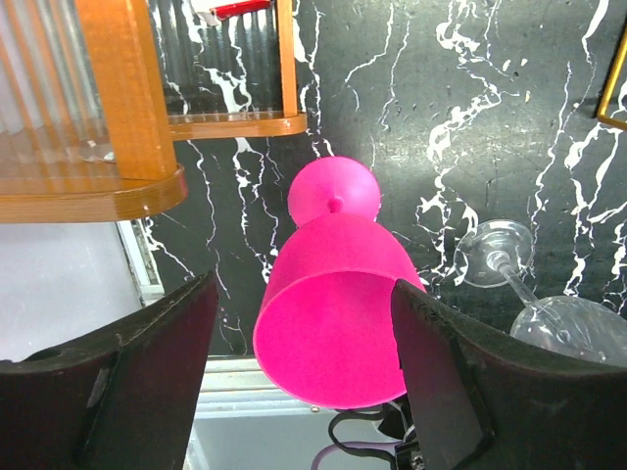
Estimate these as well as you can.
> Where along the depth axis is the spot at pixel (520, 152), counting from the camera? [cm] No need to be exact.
29
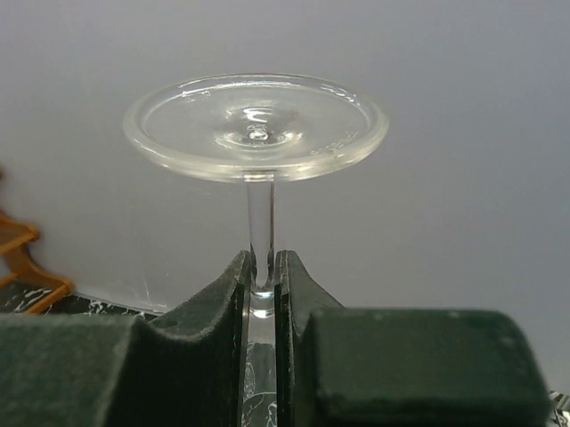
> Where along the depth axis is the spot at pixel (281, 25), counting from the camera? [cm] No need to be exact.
43
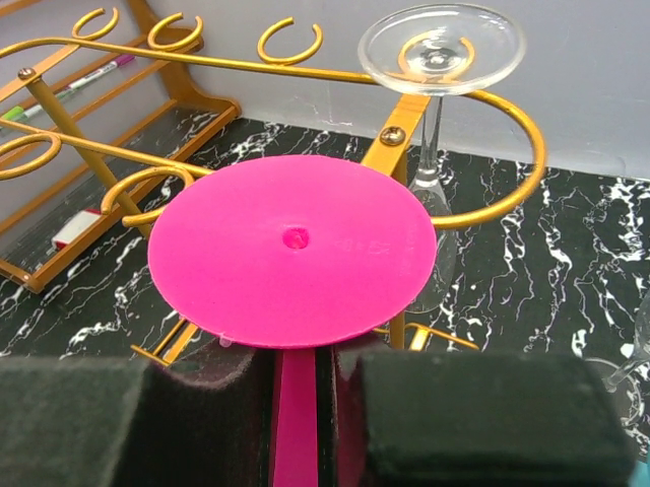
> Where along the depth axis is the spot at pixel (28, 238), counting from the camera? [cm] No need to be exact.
64
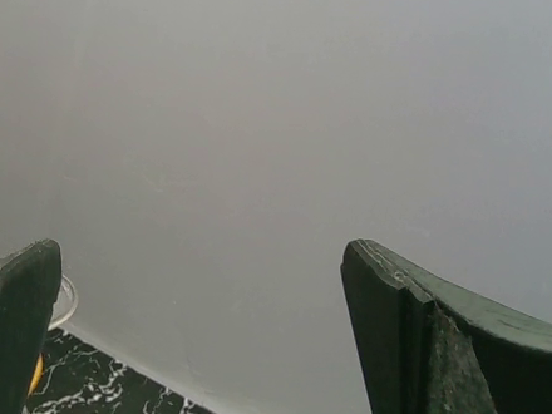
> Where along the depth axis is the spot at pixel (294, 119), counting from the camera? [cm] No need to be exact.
67
